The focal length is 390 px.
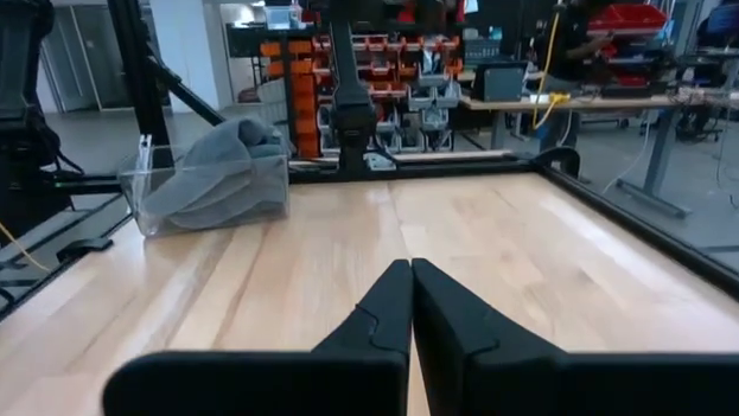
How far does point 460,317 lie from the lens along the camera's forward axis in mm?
70

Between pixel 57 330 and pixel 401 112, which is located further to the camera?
pixel 401 112

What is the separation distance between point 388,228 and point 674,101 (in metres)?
2.389

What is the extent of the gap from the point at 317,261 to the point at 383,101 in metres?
1.846

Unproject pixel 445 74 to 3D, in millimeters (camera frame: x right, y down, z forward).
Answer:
(420, -742, 2118)

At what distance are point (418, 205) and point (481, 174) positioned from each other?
209mm

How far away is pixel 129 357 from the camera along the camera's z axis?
0.324m

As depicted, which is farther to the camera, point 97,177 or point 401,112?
point 401,112

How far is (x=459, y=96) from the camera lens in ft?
7.197

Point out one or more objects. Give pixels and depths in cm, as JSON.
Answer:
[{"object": "hat", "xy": [220, 159], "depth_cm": 52.8}]

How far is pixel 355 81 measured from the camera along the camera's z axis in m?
0.711

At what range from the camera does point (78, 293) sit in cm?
41.4

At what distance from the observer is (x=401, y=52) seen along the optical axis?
2.087 metres

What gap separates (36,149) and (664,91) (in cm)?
292.9

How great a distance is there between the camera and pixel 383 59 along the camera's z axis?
82.54 inches

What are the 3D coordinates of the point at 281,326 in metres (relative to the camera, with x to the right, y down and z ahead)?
(-0.082, 0.110, 0.357)

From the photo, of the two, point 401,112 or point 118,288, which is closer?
point 118,288

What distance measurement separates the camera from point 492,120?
2.445m
